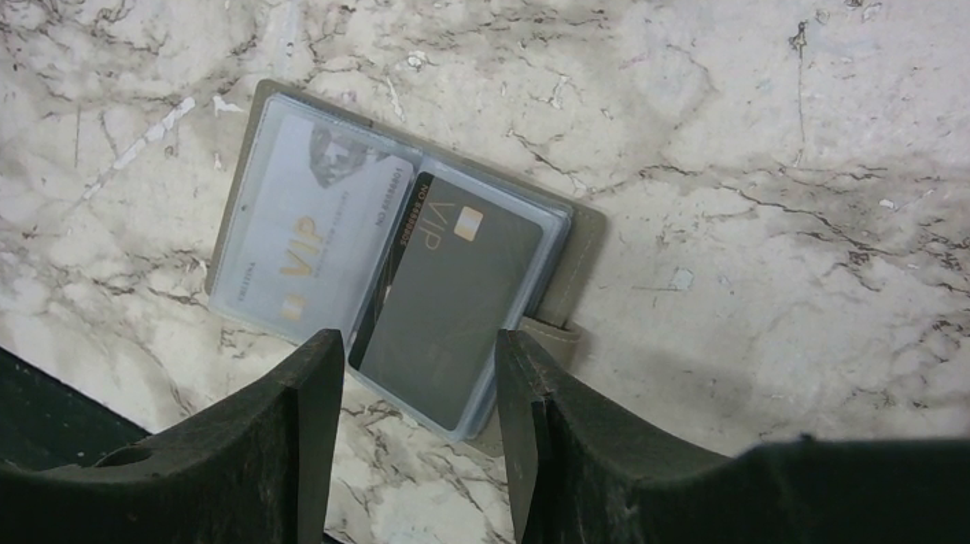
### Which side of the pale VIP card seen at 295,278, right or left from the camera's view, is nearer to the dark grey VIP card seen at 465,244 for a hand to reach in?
right

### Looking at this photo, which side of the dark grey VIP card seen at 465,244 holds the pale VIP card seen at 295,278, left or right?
left

